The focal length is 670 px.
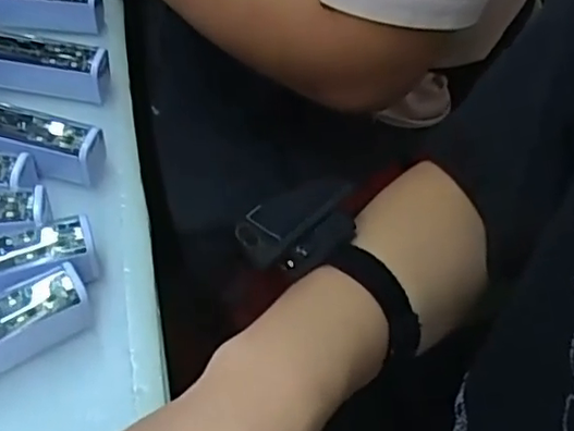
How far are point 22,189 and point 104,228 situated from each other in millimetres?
56

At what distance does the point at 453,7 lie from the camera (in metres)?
0.412

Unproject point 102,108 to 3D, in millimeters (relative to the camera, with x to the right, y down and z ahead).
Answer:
(-140, -82, 494)

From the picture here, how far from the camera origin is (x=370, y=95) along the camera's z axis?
45.7 centimetres

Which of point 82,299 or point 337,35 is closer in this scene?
point 82,299

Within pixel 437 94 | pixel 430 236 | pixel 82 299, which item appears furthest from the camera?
pixel 437 94

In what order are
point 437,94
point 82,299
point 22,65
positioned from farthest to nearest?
point 437,94, point 22,65, point 82,299

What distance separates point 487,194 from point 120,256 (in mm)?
221

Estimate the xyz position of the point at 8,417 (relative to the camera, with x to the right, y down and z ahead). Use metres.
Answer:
(-0.148, 0.107, 0.348)

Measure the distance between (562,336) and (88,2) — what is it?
41.9cm

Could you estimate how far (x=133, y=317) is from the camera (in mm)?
388

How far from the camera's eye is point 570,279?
30.5cm

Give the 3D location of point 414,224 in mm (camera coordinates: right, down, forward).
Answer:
(75, 5, 400)

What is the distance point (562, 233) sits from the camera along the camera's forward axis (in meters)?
0.298

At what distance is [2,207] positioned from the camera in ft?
1.279

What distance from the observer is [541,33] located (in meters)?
0.315

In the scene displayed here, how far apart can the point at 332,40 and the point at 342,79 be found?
0.028 m

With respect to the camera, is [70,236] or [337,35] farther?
[337,35]

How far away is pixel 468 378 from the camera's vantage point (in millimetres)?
382

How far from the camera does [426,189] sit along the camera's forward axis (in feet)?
1.313

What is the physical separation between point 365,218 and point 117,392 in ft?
0.579

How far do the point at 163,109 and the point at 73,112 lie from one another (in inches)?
5.50

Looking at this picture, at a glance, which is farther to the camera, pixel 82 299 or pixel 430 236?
pixel 430 236
